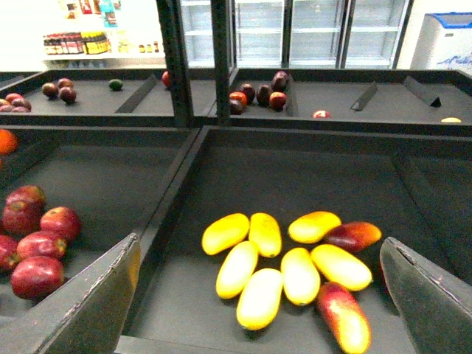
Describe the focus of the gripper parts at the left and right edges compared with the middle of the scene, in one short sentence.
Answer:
The gripper parts at the edges look blurrier than the middle of the scene.
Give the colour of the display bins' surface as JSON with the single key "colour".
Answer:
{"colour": "black"}
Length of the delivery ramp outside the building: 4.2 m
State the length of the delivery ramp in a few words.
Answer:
4.2 m
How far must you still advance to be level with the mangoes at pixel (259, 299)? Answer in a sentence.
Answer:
The mangoes at pixel (259, 299) is 245 mm ahead.
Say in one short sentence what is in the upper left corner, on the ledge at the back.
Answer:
It is a row of small bottles with colourful contents.
